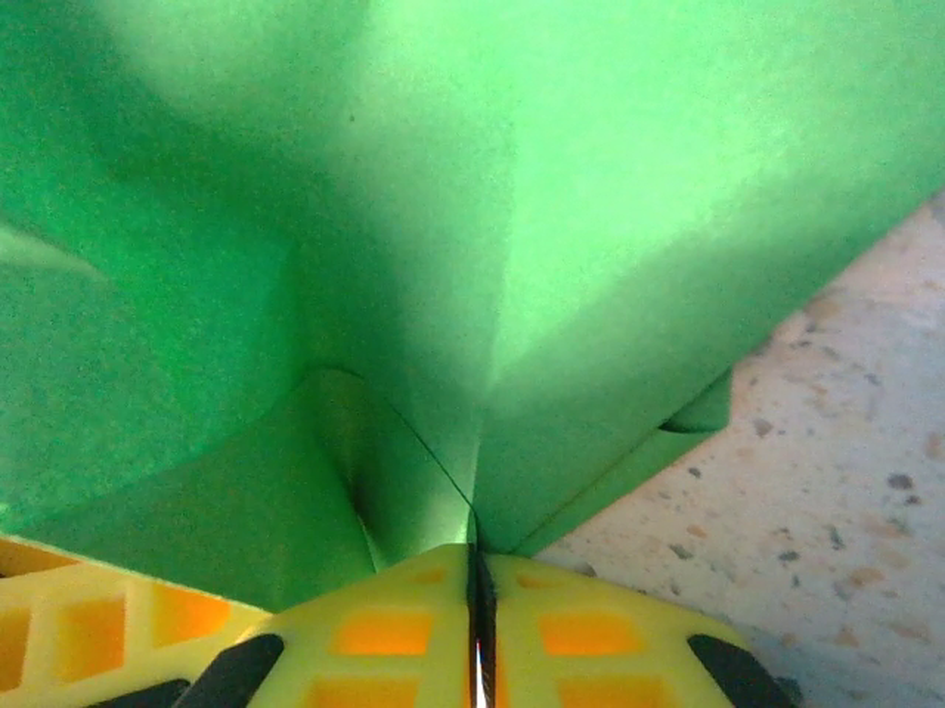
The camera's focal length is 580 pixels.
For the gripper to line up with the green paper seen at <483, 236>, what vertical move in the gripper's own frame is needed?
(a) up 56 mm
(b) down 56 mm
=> (a)
